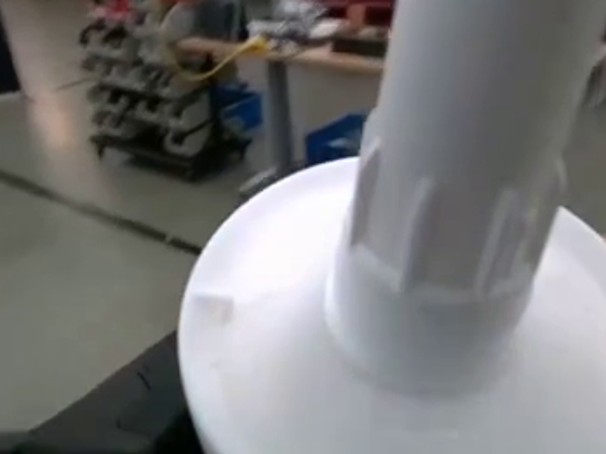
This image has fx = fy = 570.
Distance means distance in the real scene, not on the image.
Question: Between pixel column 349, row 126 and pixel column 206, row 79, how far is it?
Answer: approx. 84.9 centimeters

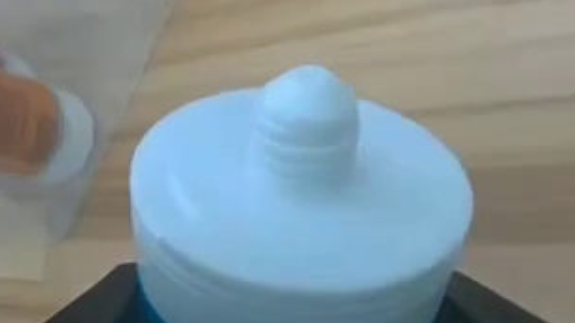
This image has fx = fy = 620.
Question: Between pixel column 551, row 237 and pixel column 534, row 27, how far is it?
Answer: approx. 7.5 centimeters

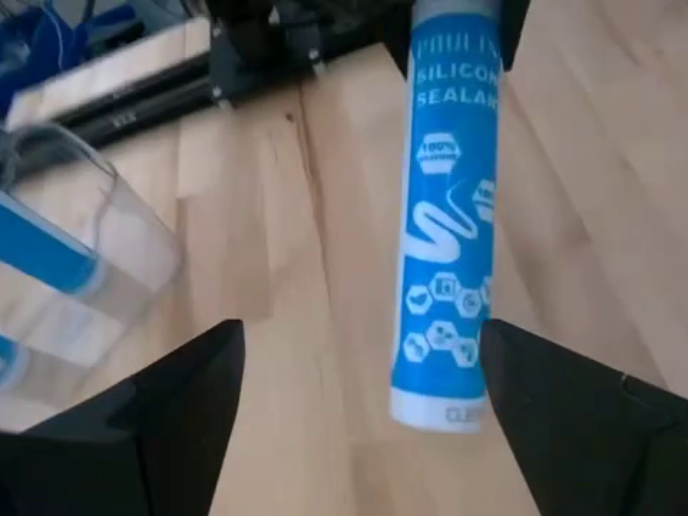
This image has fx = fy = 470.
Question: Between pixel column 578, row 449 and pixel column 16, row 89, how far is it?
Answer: approx. 285.1 centimeters

